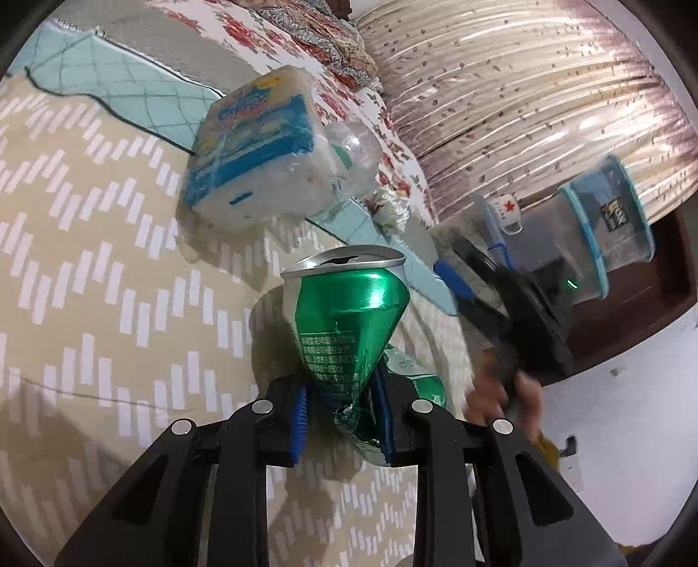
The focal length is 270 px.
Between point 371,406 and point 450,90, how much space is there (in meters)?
1.727

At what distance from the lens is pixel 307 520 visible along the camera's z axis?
0.307 feet

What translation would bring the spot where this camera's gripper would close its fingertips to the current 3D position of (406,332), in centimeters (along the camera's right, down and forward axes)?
(6.8, 0.6, 14.4)

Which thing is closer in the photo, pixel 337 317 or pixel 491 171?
pixel 337 317

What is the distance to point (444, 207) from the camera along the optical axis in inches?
51.91

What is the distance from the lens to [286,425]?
72 mm

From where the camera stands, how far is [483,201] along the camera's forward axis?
0.646m

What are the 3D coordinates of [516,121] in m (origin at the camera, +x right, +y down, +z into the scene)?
(0.934, -0.926, 0.980)

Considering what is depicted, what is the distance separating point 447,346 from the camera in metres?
0.408

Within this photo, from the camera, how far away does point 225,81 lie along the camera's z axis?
16.6 centimetres

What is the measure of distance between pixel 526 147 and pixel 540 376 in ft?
4.566

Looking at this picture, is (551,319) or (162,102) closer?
(162,102)

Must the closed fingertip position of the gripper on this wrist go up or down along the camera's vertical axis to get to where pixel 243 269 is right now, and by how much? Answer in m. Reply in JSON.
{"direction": "up", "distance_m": 0.047}

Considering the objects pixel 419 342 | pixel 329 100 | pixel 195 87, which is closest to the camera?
pixel 195 87

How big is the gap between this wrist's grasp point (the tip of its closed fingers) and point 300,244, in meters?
0.085

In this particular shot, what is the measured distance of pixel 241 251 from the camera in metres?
0.128

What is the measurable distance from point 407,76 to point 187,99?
1.735 metres

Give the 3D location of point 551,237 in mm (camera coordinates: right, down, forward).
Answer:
(619, -166, 599)

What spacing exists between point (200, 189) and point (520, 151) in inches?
59.56

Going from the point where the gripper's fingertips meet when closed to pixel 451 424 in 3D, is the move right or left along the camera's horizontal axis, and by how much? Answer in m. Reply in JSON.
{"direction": "right", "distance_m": 0.033}

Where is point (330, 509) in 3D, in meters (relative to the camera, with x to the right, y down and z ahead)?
(-0.006, 0.113, 0.108)

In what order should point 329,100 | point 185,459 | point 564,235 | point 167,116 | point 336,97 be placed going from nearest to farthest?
1. point 185,459
2. point 167,116
3. point 564,235
4. point 329,100
5. point 336,97

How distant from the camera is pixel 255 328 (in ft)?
0.389

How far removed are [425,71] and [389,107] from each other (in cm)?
36.1

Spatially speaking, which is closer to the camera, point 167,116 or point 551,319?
point 167,116

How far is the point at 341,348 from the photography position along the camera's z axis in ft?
0.282

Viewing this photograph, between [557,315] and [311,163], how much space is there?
25.5cm
